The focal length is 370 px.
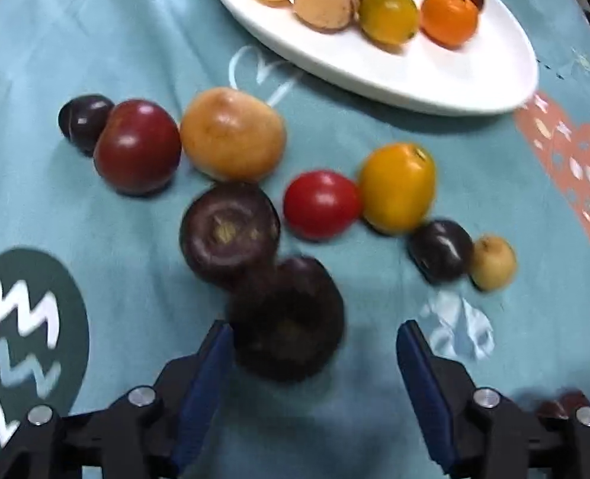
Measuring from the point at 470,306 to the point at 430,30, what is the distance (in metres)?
0.19

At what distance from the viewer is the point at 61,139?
150 mm

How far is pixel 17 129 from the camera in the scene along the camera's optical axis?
0.477 ft

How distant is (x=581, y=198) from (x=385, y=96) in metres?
0.18

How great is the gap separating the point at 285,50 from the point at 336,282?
0.11 metres

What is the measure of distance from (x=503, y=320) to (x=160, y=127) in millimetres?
189

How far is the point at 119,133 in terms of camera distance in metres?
0.13

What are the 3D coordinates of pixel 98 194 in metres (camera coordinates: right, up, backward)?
(-0.089, 0.020, -0.146)

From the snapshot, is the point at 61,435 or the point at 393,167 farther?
the point at 393,167

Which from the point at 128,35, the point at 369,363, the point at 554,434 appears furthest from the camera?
the point at 128,35

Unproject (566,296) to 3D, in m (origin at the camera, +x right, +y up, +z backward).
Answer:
(0.171, -0.037, -0.182)

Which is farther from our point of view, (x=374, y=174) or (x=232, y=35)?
(x=232, y=35)

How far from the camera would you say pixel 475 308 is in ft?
0.55

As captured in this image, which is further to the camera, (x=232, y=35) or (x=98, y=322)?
(x=232, y=35)

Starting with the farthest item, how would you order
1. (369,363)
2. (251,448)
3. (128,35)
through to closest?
1. (128,35)
2. (369,363)
3. (251,448)

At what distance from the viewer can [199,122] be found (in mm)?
130

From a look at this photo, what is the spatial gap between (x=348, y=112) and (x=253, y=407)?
149 mm

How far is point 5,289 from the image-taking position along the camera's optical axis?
12.0cm

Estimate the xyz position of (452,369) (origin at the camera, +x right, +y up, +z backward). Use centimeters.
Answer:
(4.2, -3.6, -8.8)

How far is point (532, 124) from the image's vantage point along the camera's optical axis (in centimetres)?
22.4

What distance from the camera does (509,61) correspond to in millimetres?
223

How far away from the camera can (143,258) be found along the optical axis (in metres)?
0.14

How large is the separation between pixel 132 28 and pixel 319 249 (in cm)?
17.5
